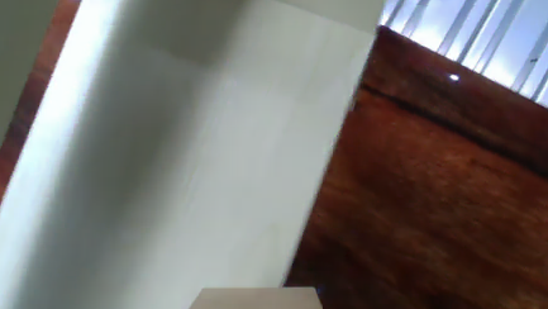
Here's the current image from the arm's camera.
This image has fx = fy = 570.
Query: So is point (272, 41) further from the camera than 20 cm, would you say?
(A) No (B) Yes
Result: B
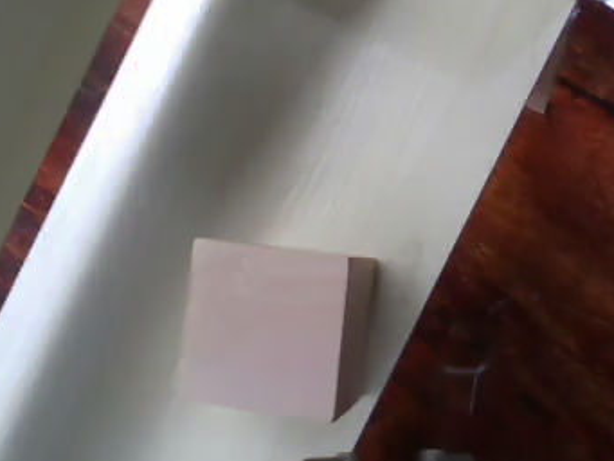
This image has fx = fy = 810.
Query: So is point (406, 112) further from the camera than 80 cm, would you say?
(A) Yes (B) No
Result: B
